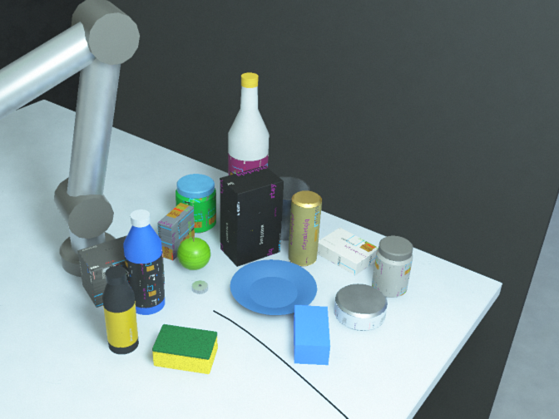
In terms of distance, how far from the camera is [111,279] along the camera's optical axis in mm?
967

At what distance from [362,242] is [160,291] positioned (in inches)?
15.36

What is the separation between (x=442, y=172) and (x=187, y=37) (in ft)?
2.363

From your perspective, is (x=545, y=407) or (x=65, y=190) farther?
(x=545, y=407)

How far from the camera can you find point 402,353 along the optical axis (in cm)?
106.7

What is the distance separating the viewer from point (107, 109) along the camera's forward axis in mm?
1068

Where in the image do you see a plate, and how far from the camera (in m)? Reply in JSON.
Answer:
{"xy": [273, 287], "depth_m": 1.182}

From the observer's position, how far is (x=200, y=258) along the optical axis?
3.901 ft

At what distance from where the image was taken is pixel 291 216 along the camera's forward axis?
120.0 cm

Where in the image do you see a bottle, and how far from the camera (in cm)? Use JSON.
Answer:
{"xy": [120, 312], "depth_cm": 99.0}

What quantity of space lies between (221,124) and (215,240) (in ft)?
1.784

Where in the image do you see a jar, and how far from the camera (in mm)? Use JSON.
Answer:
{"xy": [393, 266], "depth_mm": 1136}

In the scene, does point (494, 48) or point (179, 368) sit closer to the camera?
point (179, 368)

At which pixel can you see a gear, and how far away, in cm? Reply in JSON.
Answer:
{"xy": [200, 287], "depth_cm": 116.7}

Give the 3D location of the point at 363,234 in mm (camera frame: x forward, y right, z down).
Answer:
(1336, 164, 49)

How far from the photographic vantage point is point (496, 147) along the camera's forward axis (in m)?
1.354

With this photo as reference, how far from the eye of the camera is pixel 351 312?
1.091m

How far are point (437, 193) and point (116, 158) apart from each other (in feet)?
2.370

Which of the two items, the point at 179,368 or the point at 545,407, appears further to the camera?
the point at 545,407

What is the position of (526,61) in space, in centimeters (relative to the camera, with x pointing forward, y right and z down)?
(124.9, 44.4, -26.8)

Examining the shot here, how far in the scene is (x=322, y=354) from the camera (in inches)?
40.41
